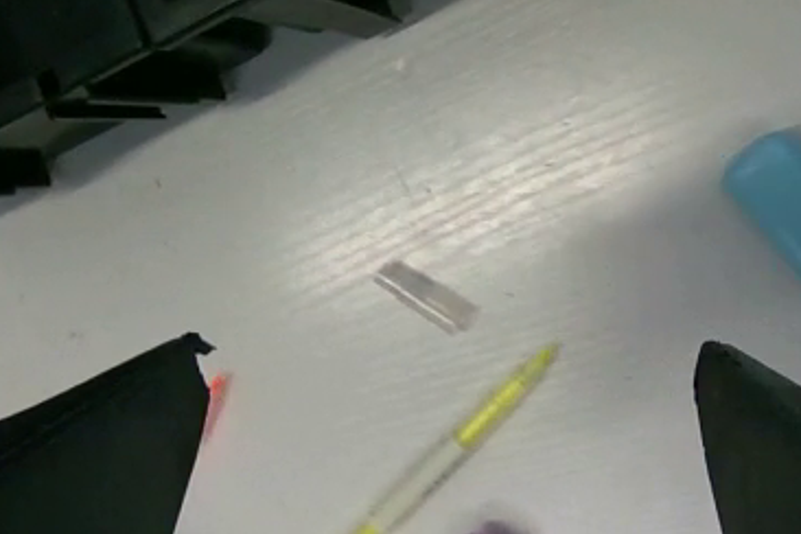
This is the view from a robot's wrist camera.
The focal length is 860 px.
(1) Is the light blue marker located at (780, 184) positioned to the left or right of the gripper in this frame?
[a] right
[b] left
Solution: a
(2) The gripper tips — how far from the yellow pen?
[a] 7.9 cm
[b] 15.6 cm
Solution: b
